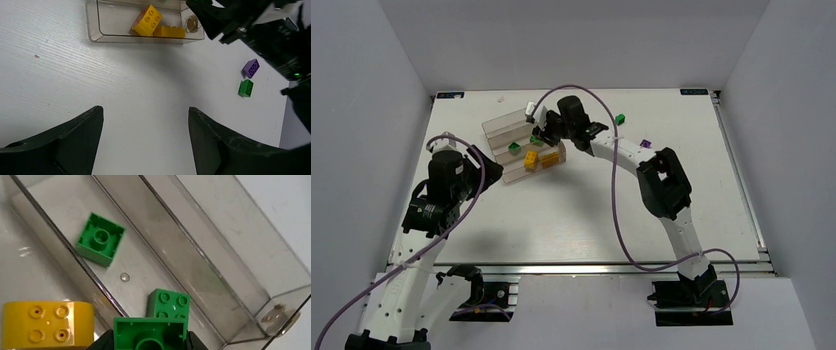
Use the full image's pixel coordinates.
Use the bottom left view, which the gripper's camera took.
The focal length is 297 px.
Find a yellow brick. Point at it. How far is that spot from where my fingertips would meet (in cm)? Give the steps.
Where the fingertips would meet: pixel (150, 338), depth ~ 14.9 cm
Yellow brick: pixel (46, 324), depth ~ 19.6 cm
Ahead = object depth - fingertip depth = 19.6 - 14.9 = 4.7 cm
Right of the fingertips ~ -7.1 cm
Down from the fingertips ~ -0.4 cm
Distance = sqrt(ahead**2 + right**2 + down**2) = sqrt(4.7**2 + (-7.1)**2 + (-0.4)**2) = 8.5 cm
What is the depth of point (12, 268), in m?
0.235
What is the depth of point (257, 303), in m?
0.309
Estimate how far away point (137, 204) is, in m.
0.254
